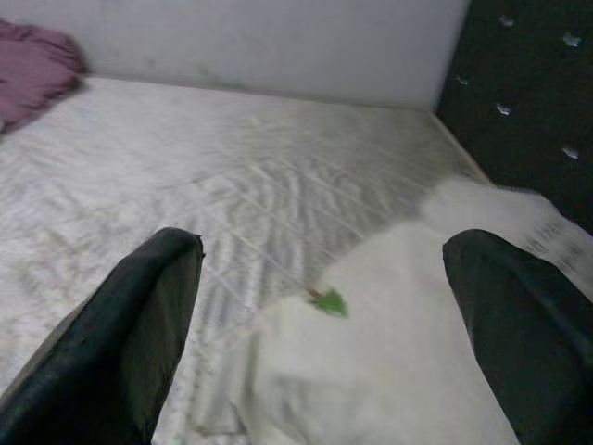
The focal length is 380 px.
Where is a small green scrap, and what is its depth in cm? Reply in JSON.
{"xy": [328, 301], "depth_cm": 41.3}
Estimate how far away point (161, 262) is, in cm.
7.6
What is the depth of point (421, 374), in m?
0.346
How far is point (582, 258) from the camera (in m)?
0.498
